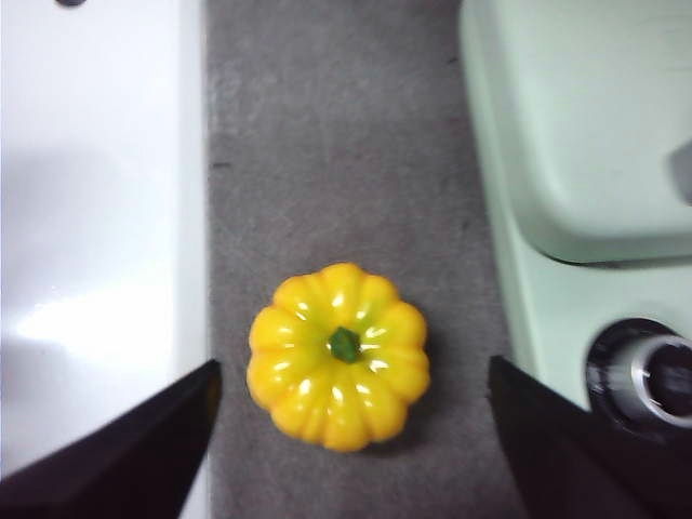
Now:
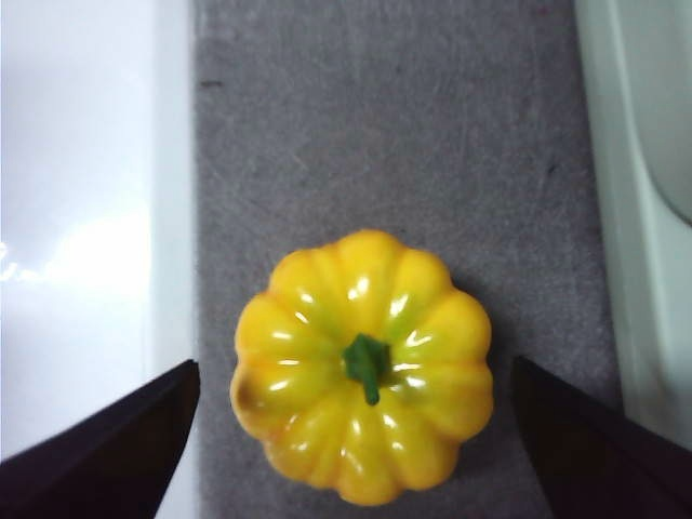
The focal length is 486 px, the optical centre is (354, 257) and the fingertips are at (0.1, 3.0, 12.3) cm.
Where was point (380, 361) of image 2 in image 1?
[354, 342]
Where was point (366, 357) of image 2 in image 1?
[345, 339]
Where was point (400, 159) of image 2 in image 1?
[360, 218]
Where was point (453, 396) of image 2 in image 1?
[403, 368]
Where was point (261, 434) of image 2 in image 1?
[269, 401]
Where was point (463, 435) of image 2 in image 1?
[411, 396]
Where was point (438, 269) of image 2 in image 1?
[389, 287]
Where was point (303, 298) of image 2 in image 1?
[299, 305]
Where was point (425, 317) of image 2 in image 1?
[382, 316]
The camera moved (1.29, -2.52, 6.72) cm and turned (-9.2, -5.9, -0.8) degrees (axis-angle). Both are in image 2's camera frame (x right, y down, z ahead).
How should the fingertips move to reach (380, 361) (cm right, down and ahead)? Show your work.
Same point in image 1: (354, 342)
Lens distortion: small
With the camera's turn undone = (354, 342) rotated by (9.2, 5.9, 0.8) degrees = (403, 264)
Disparity in y = 264 - 361 = -97 px
Pixels from centre = 264 - 257 = 7 px
Depth = (focal length · move down - pixels from centre · move ahead) / disparity = (486 · (-2.52) - 7 · 6.72) / (-97) = (-1224.72 - 47.04) / (-97) = -1271.76 / (-97) = 13.1 cm
Right of the camera = (x - centre x) · depth / focal length = (380 - 354) · 13.1 / 486 = 0.7 cm
Down from the camera = (y - centre y) · depth / focal length = (361 - 257) · 13.1 / 486 = 2.8 cm
From the fingertips = (right, down, depth) - fingertips = (0.7, 2.8, 13.1) - (0.1, 3.0, 12.3) = (0.6, -0.2, 0.8) cm
Would closing now pinch that exact spot? maybe
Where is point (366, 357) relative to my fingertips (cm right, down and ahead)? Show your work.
Same point in image 1: (345, 339)
Lens distortion: small
With the camera's turn undone = (345, 339) rotated by (9.2, 5.9, 0.8) degrees = (394, 260)
Disparity in y = 260 - 357 = -97 px
Pixels from centre = 260 - 257 = 3 px
Depth = (focal length · move down - pixels from centre · move ahead) / disparity = (486 · (-2.52) - 3 · 6.72) / (-97) = (-1224.72 - 20.16) / (-97) = -1244.88 / (-97) = 12.8 cm
Right of the camera = (x - centre x) · depth / focal length = (366 - 354) · 12.8 / 486 = 0.3 cm
Down from the camera = (y - centre y) · depth / focal length = (357 - 257) · 12.8 / 486 = 2.6 cm
From the fingertips = (right, down, depth) - fingertips = (0.3, 2.6, 12.8) - (0.1, 3.0, 12.3) = (0.2, -0.4, 0.5) cm
Would closing now pinch that exact spot? maybe
